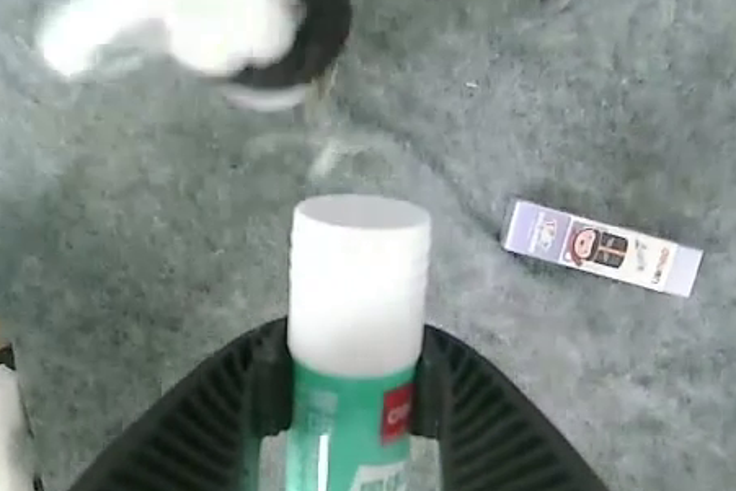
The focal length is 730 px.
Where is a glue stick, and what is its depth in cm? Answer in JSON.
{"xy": [359, 258], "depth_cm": 11.4}
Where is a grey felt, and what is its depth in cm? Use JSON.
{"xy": [635, 31], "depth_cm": 22.8}
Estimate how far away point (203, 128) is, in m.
0.243
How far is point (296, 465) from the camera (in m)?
0.125
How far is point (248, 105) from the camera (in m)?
0.240
